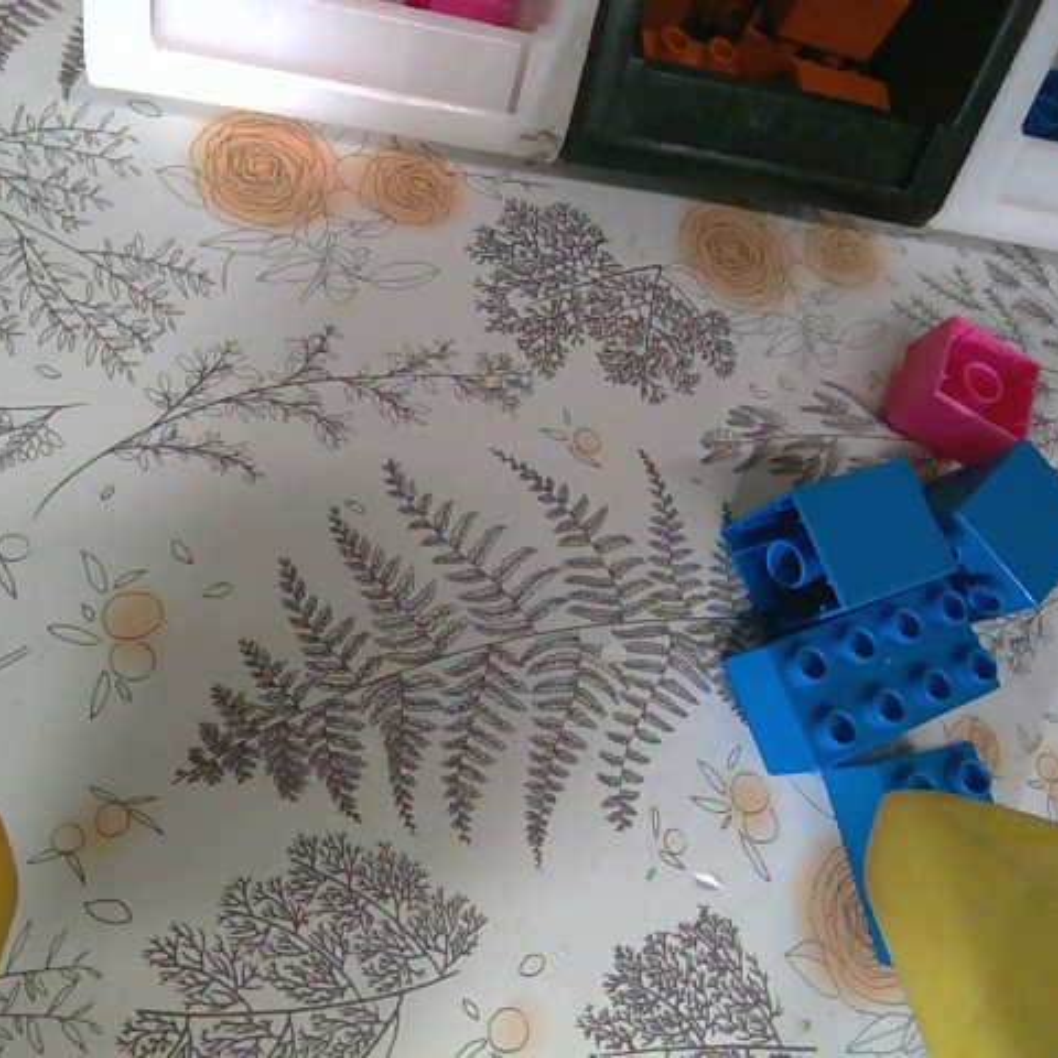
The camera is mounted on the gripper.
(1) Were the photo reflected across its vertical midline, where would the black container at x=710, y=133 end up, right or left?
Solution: Left
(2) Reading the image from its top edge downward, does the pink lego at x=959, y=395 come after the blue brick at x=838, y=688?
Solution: No
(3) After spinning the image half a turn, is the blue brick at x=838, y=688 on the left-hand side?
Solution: Yes
